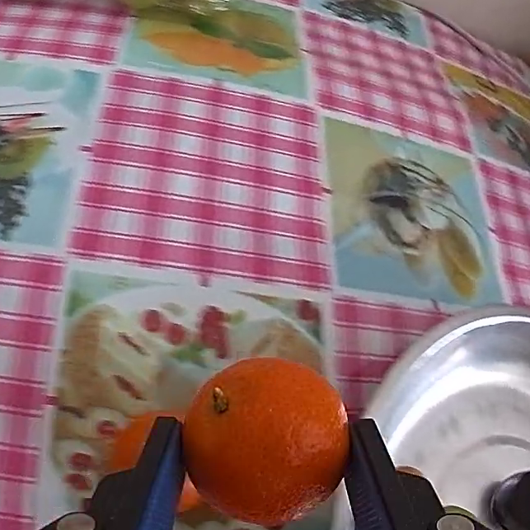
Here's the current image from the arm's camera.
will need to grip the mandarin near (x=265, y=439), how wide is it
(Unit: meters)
Probably around 0.037 m.
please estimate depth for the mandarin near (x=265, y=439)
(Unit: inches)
The camera is 4.0 in from the mandarin near (x=265, y=439).
